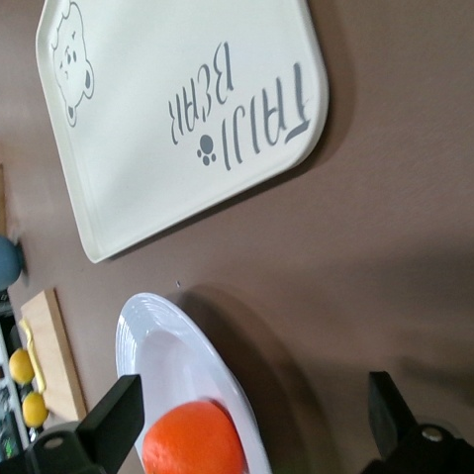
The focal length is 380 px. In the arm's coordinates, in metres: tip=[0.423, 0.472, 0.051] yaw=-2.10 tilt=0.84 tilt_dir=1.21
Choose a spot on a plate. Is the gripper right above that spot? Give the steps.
Plate: pixel (162, 346)
Spot straight below the gripper: (334, 338)
Gap right in the picture ≈ -0.159 m
Gap up in the picture ≈ -0.061 m
Picture right, in the arm's axes = (cos(yaw), sin(yaw)) = (cos(-2.10), sin(-2.10)) = (-0.505, -0.863)
Picture up, in the arm's axes = (-sin(yaw), cos(yaw)) = (0.863, -0.505)
Move = gap right × picture right + gap up × picture up = -0.159 × (-0.505, -0.863) + (-0.061) × (0.863, -0.505) = (0.028, 0.168) m
Target = tip + move = (0.423, 0.472) + (0.028, 0.168) = (0.451, 0.640) m
Distance to move = √(0.028² + 0.168²) = 0.170 m
Lined up (within 0.02 m)? 0.170 ≥ 0.02, so no
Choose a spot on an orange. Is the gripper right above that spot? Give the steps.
Orange: pixel (193, 440)
Spot straight below the gripper: (334, 338)
Gap right in the picture ≈ -0.077 m
Gap up in the picture ≈ -0.086 m
Picture right, in the arm's axes = (cos(yaw), sin(yaw)) = (cos(-2.10), sin(-2.10)) = (-0.505, -0.863)
Picture up, in the arm's axes = (-sin(yaw), cos(yaw)) = (0.863, -0.505)
Move = gap right × picture right + gap up × picture up = -0.077 × (-0.505, -0.863) + (-0.086) × (0.863, -0.505) = (-0.035, 0.110) m
Target = tip + move = (0.423, 0.472) + (-0.035, 0.110) = (0.388, 0.582) m
Distance to move = √((-0.035)² + 0.110²) = 0.115 m
Lined up (within 0.02 m)? 0.115 ≥ 0.02, so no
